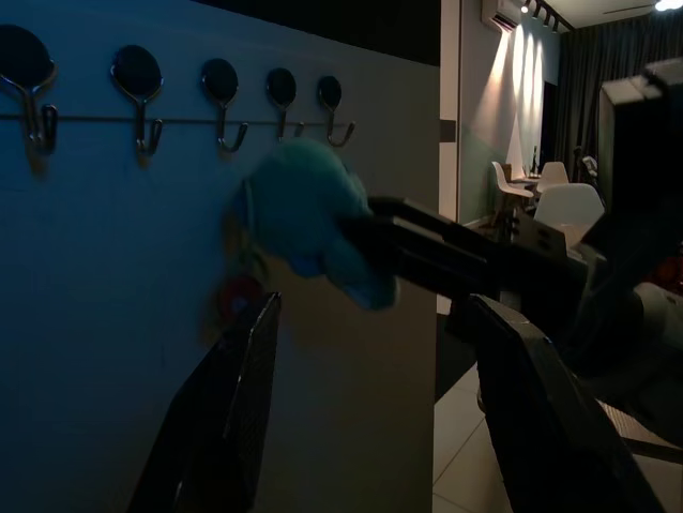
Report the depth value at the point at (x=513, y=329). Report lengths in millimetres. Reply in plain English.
Somewhere near 85 mm.

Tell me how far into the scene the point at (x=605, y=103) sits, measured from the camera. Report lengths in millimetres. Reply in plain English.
Its depth is about 154 mm.

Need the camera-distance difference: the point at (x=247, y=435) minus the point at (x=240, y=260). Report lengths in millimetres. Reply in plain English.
About -162 mm.

